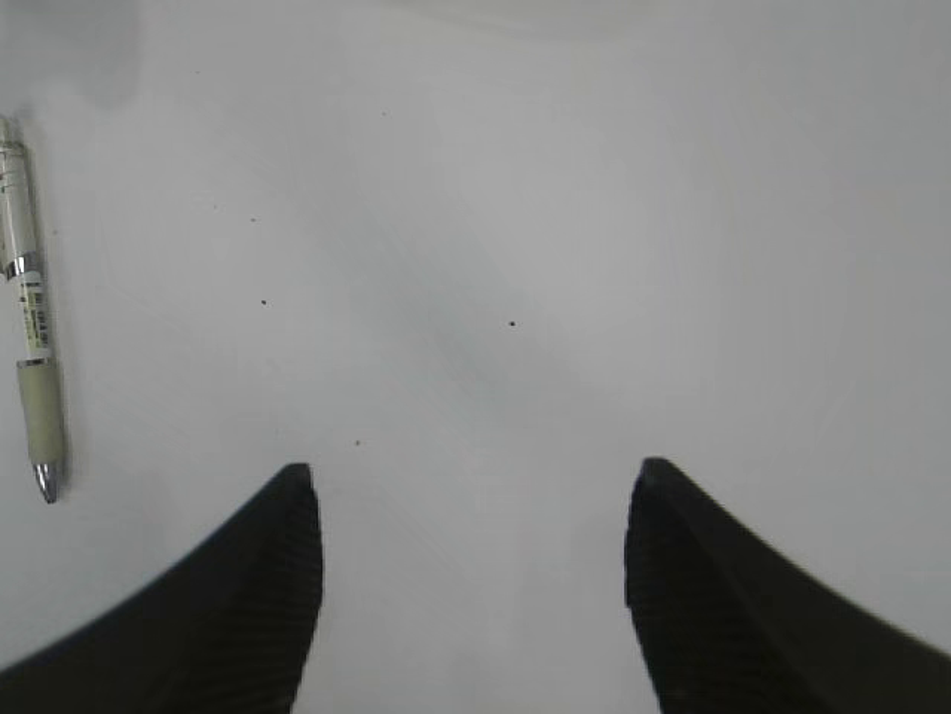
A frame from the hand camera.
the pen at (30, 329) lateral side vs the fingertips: left
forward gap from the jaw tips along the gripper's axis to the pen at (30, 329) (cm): 16
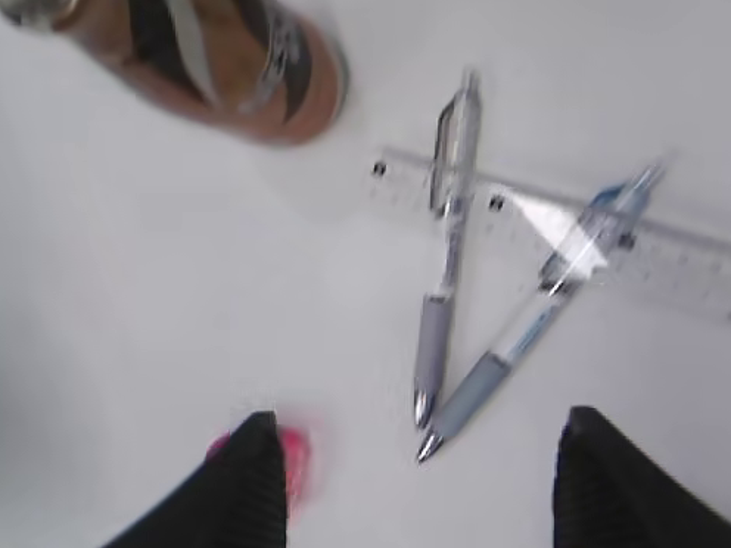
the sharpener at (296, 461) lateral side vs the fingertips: left
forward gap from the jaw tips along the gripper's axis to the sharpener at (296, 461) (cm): 15
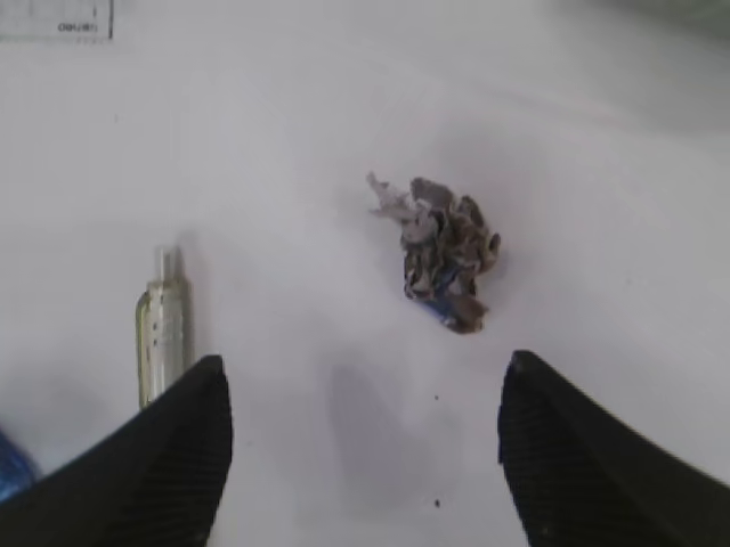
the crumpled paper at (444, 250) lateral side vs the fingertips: right
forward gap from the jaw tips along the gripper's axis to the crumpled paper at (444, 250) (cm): 4
